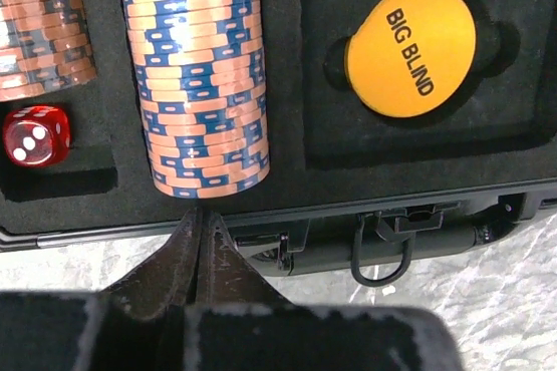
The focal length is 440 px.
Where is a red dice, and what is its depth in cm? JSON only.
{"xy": [37, 130], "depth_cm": 14.4}
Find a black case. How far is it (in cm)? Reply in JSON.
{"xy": [527, 146], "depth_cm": 15.5}
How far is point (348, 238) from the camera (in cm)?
20.2
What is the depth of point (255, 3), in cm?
12.0
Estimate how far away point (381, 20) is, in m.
0.15
